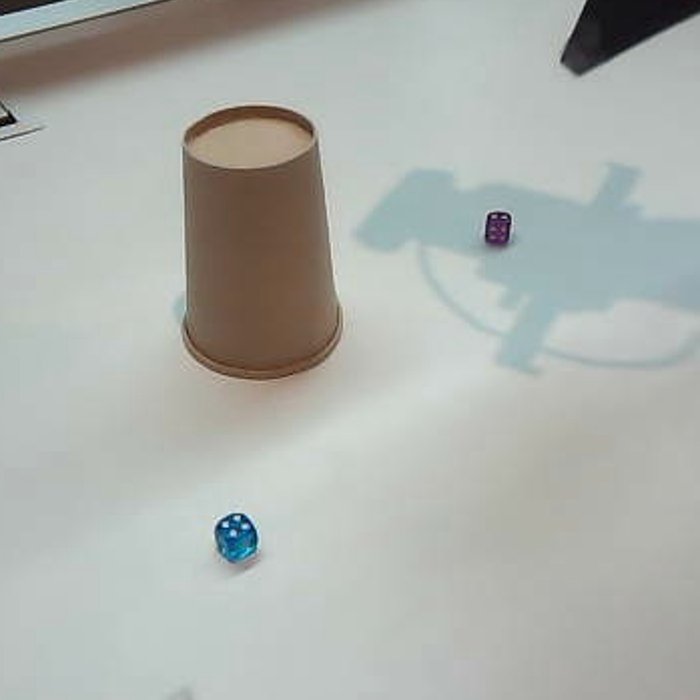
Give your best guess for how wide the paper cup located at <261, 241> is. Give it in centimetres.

5.9 cm

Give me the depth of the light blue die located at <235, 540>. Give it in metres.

0.311 m

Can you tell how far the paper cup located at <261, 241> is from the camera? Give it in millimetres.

350 mm

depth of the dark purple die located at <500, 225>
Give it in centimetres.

45.0 cm

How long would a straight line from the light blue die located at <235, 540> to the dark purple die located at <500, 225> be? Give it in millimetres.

229 mm

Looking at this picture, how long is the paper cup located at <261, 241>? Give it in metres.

0.112 m

